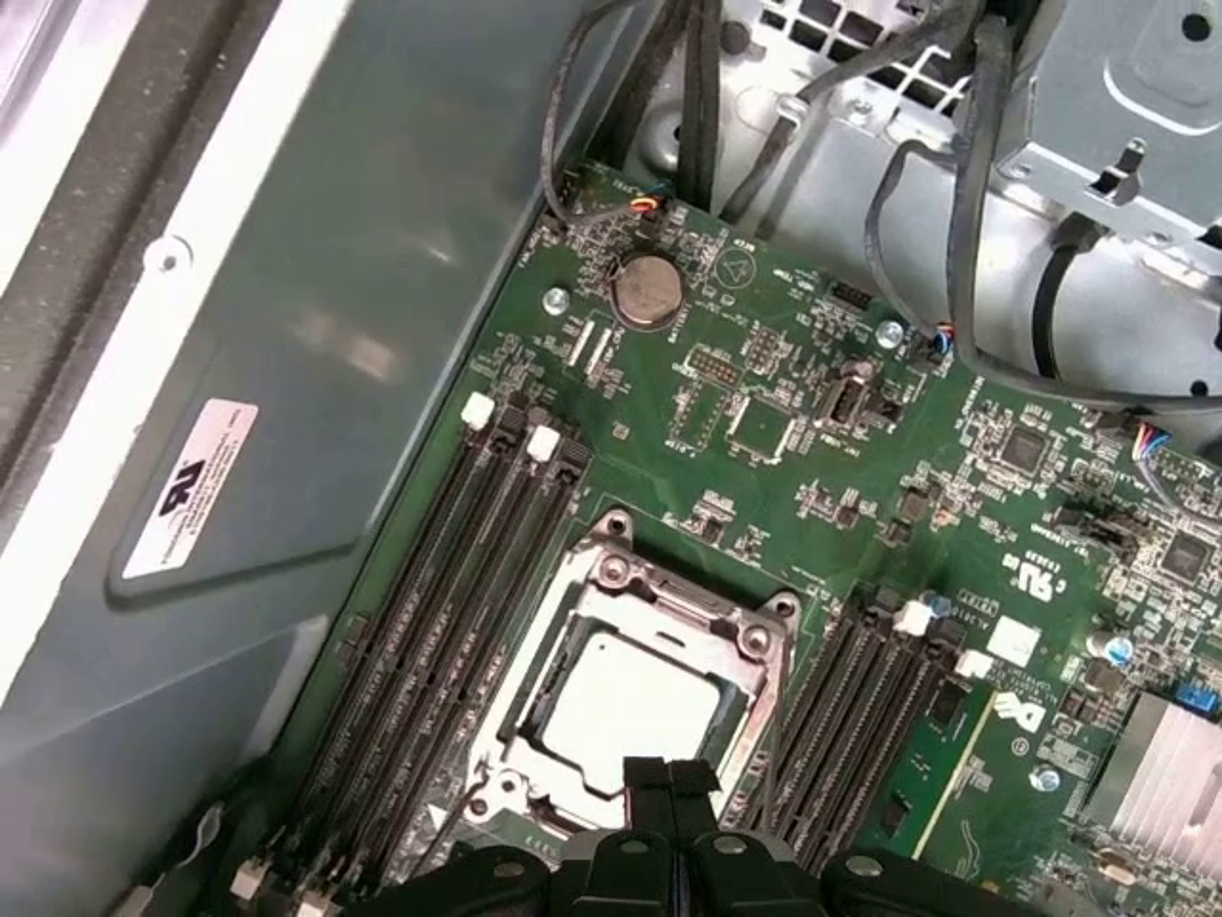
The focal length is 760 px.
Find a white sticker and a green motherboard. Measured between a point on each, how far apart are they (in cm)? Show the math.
White sticker: pixel (172, 533), depth ≈ 11.9 cm
Green motherboard: pixel (787, 447), depth ≈ 22.7 cm
Difference in the image plane ≈ 12.3 cm
Depth difference = 22.7 - 11.9 = 10.8 cm
Distance = √(difference in the image plane² + depth difference²) = √(12.3² + 10.8²) = 16.4 cm
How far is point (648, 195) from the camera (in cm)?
20.7
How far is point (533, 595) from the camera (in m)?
0.226
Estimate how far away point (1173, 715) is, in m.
0.214
